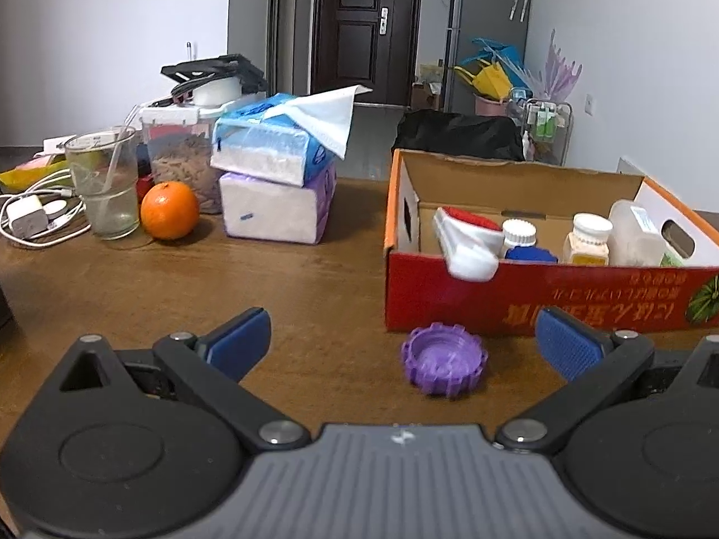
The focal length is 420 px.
Q1. Give your best guess for how wide the purple cap is. (Unit: centimeters)
A1. 5.6 centimetres.

Q2. From the camera, how far is the purple cap? (Unit: centimeters)
A2. 27.4 centimetres.

